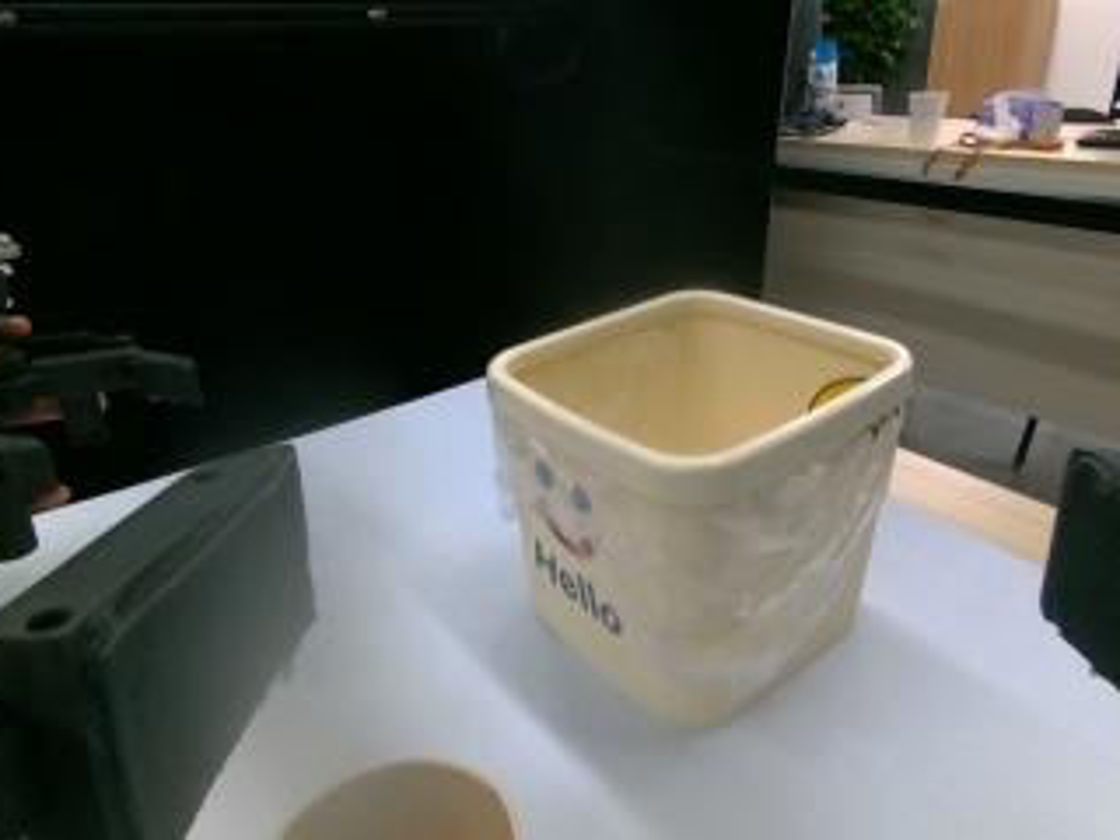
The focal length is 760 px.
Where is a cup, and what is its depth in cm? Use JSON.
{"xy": [929, 99], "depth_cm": 150.1}
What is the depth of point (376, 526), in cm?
49.9
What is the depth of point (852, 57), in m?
3.906
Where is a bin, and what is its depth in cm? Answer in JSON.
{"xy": [701, 411], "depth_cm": 45.9}
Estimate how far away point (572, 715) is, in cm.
35.4
